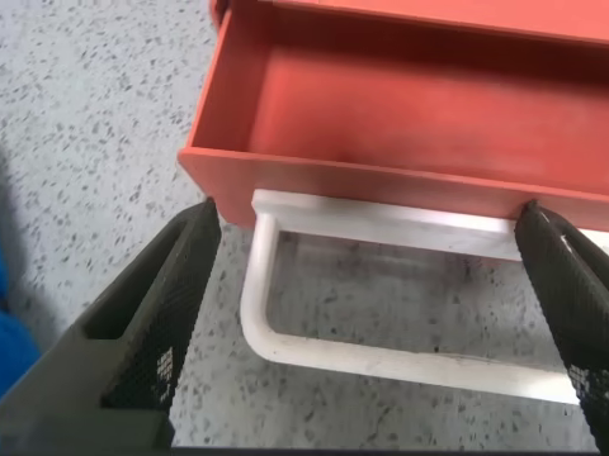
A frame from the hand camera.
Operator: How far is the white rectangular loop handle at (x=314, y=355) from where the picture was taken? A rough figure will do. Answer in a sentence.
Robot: The depth is 14 centimetres.
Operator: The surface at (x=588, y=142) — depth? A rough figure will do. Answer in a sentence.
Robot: Its depth is about 18 centimetres.
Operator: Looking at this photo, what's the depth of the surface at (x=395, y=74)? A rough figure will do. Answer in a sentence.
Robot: That's 20 centimetres.
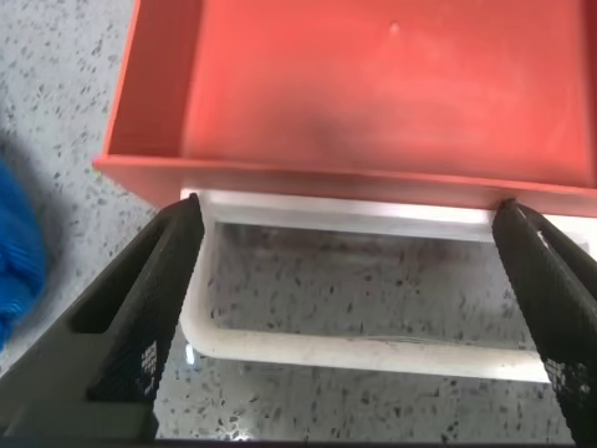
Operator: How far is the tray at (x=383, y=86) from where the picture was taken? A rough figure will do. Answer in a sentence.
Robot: The depth is 19 centimetres.
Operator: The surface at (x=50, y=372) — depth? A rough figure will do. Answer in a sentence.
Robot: Its depth is about 7 centimetres.
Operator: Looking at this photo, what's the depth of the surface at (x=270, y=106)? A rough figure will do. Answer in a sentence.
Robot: That's 19 centimetres.
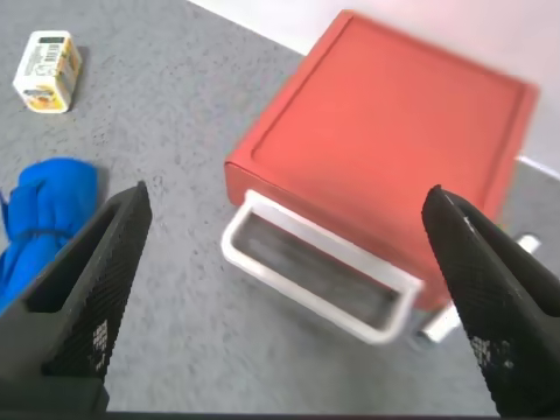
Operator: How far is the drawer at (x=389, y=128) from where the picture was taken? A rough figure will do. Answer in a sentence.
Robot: The depth is 32 centimetres.
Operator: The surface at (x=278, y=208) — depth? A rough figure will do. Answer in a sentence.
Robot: Its depth is about 30 centimetres.
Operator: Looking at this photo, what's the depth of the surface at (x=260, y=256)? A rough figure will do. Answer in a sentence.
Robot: That's 34 centimetres.
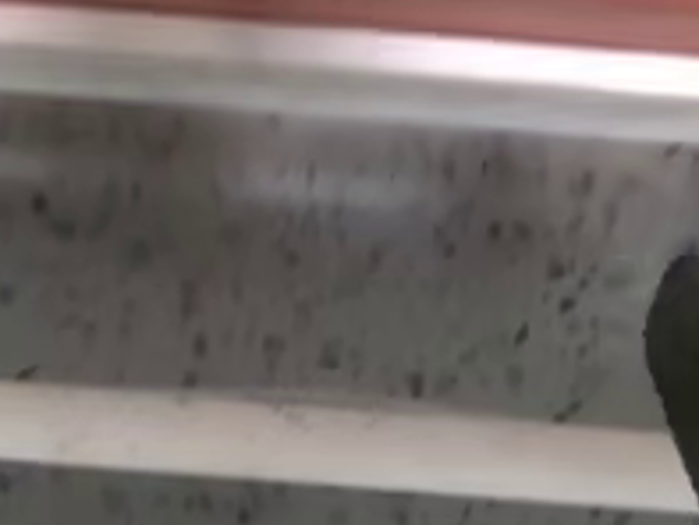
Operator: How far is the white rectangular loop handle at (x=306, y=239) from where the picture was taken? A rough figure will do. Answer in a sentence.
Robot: The depth is 18 centimetres.
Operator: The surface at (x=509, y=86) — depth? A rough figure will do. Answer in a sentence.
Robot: Its depth is about 14 centimetres.
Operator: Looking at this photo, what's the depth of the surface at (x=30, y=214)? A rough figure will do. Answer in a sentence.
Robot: That's 17 centimetres.
